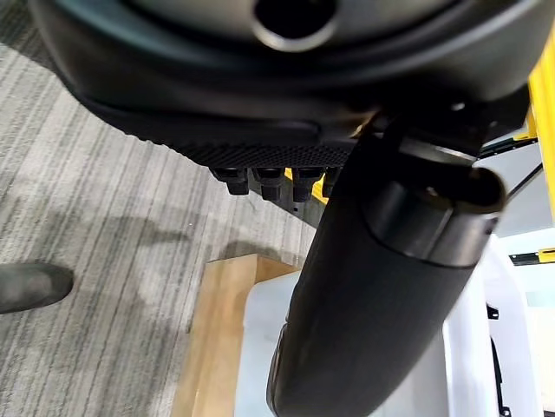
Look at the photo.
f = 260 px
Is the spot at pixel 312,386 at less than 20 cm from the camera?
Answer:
Yep
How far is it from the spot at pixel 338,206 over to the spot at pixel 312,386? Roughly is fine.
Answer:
Looks like 6 cm.
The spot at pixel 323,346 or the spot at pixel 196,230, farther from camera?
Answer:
Probably the spot at pixel 196,230.
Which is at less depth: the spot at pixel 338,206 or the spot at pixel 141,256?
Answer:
The spot at pixel 338,206 is closest.
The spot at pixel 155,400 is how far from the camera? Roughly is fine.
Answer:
About 45 cm.
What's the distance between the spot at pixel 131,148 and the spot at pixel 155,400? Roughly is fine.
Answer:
That's roughly 45 cm.
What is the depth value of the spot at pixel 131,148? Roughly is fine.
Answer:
Roughly 51 cm.
